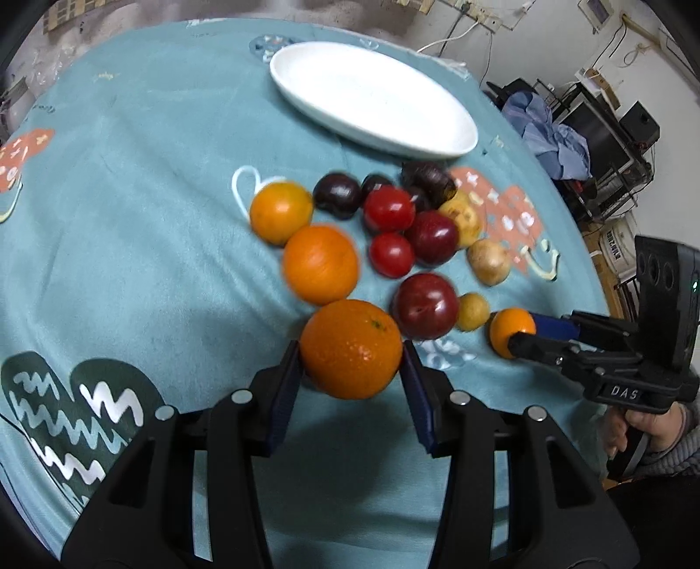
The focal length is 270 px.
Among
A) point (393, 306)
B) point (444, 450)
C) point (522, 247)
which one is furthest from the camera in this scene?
point (522, 247)

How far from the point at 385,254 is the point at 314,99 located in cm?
19.5

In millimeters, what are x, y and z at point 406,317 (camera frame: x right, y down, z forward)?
(32, 22, 147)

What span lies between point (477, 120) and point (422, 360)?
16.01 inches

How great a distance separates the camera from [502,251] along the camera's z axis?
0.635 feet

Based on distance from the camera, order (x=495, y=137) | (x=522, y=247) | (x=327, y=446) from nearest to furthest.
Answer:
(x=327, y=446) → (x=522, y=247) → (x=495, y=137)

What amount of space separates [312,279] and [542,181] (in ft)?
1.41

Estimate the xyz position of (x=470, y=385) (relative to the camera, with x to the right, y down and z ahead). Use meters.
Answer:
(0.083, 0.074, 0.162)

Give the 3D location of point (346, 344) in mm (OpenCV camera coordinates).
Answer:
(-1, 24, 97)

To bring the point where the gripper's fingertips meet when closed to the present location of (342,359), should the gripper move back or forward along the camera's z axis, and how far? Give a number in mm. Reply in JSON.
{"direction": "back", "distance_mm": 35}

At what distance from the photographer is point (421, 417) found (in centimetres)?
7.6

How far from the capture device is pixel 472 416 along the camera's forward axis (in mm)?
65

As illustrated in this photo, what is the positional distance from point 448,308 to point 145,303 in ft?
0.56

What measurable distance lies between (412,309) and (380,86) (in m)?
0.31

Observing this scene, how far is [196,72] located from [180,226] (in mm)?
229

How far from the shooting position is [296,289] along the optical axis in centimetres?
13.7

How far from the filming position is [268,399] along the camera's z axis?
2.98 inches

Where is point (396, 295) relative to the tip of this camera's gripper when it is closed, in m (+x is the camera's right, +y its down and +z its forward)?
(0.028, -0.025, 0.025)

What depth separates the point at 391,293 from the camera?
0.559ft

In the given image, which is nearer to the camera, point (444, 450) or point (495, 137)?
point (444, 450)

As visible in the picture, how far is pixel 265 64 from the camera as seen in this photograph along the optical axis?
0.804ft

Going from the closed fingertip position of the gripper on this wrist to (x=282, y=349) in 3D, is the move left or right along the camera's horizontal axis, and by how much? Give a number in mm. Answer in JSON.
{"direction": "left", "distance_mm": 35}

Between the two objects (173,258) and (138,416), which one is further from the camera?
(173,258)

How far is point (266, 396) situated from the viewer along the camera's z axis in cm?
7.7

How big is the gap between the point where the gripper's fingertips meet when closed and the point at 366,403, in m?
0.04

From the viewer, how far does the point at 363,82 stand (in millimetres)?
285

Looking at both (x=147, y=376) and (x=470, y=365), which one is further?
(x=470, y=365)
